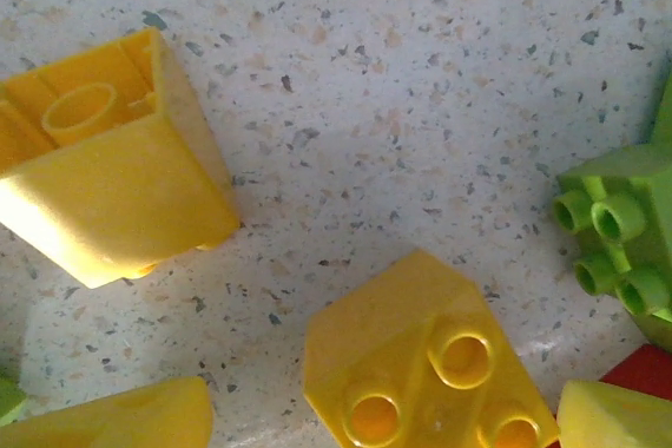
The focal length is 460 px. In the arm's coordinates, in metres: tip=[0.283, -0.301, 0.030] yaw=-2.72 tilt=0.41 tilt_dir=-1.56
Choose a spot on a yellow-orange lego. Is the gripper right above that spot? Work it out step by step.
Yellow-orange lego: at (417, 382)
Going straight down, the gripper lands at: (383, 402)
Offset right in the picture ≈ 0.002 m
Offset up in the picture ≈ 0.012 m
Picture right, in the arm's axes = (cos(yaw), sin(yaw)) = (cos(-2.72), sin(-2.72)) = (-0.912, -0.409)
Picture up, in the arm's axes = (-sin(yaw), cos(yaw)) = (0.409, -0.912)
Move = offset right × picture right + offset up × picture up = 0.002 × (-0.912, -0.409) + 0.012 × (0.409, -0.912) = (0.003, -0.012) m
Goal = tip + move = (0.283, -0.301) + (0.003, -0.012) = (0.286, -0.313) m
Length of the move = √(0.003² + (-0.012)²) = 0.012 m
Lined up (within 0.02 m)? 0.012 < 0.02, so yes
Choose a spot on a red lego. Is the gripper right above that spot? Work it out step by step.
Red lego: at (651, 370)
Going straight down, the gripper lands at: (383, 402)
Offset right in the picture ≈ 0.068 m
Offset up in the picture ≈ -0.001 m
Picture right, in the arm's axes = (cos(yaw), sin(yaw)) = (cos(-2.72), sin(-2.72)) = (-0.912, -0.409)
Picture up, in the arm's axes = (-sin(yaw), cos(yaw)) = (0.409, -0.912)
Move = offset right × picture right + offset up × picture up = 0.068 × (-0.912, -0.409) + (-0.001) × (0.409, -0.912) = (-0.062, -0.027) m
Goal = tip + move = (0.283, -0.301) + (-0.062, -0.027) = (0.221, -0.328) m
Length of the move = √((-0.062)² + (-0.027)²) = 0.068 m
Lined up (within 0.02 m)? 0.068 ≥ 0.02, so no
